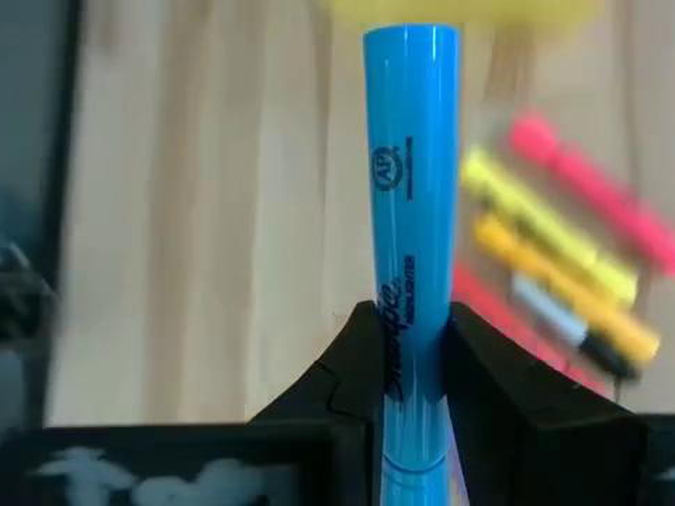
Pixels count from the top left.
**Question:** How far away from the viewer does the blue marker at pixel 408,169 sit?
**Answer:** ~0.084 m

**Question:** How far away from the viewer does the spot at pixel 442,221 sit?
**Answer:** ~0.087 m

**Question:** How far away from the viewer does the spot at pixel 498,435 sit?
**Answer:** ~0.067 m

**Question:** How far away from the viewer does the spot at pixel 28,399 sit?
**Answer:** ~0.327 m

**Question:** How far away from the viewer does the spot at pixel 378,383 sit?
**Answer:** ~0.073 m

**Question:** How far away from the viewer does the spot at pixel 300,24 sit?
**Answer:** ~0.311 m

**Question:** What's the depth to the spot at pixel 172,345?
**Answer:** ~0.308 m

